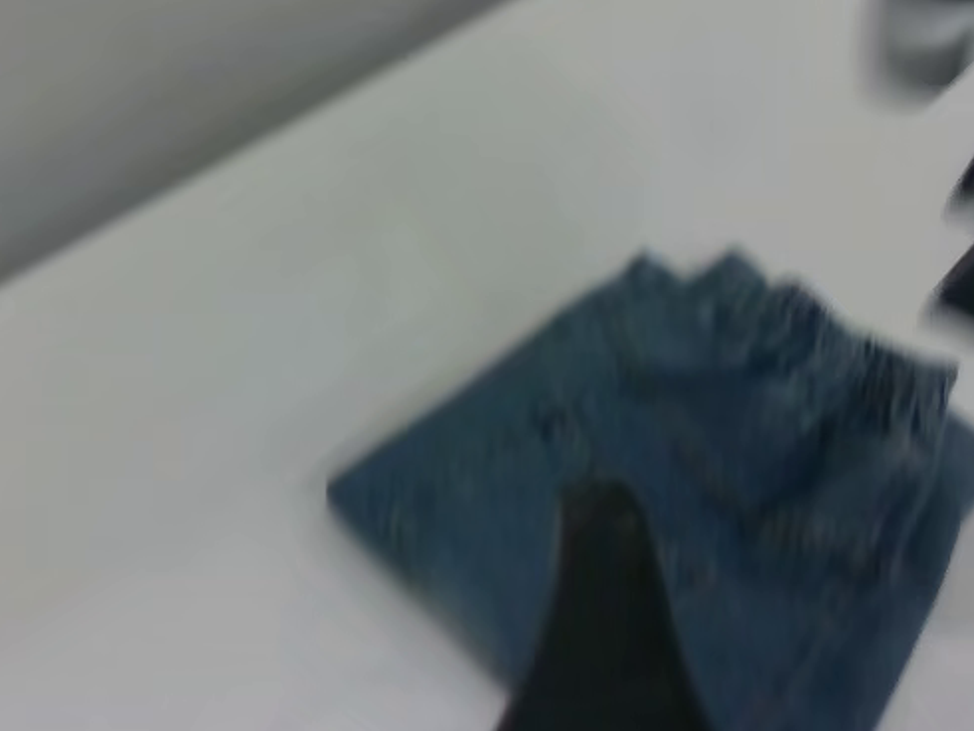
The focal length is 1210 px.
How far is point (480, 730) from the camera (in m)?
0.57
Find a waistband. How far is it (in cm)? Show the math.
Pixel: (845, 352)
Opposite edges: (692, 282), (944, 413)
Apparent span = sqrt((944 - 692)**2 + (413 - 282)**2) = 284 px
Real span ~ 14.1 cm
Distance from the camera = focal length * real span / apparent span = 1210 * 14.1 / 284 = 60.1 cm
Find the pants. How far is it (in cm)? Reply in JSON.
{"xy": [766, 461], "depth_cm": 60.6}
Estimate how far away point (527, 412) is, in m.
0.60
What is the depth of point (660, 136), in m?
0.78
